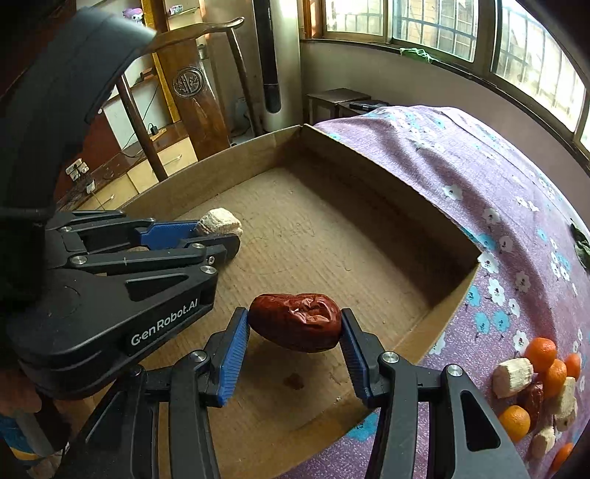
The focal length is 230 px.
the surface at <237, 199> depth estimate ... 198 millimetres.
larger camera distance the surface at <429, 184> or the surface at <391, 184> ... The surface at <429, 184>.
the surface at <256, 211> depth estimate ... 189 millimetres.
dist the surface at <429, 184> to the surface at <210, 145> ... 648 millimetres.
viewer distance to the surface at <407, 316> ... 135 millimetres.
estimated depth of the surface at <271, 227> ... 178 millimetres.
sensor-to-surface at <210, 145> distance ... 630 millimetres.
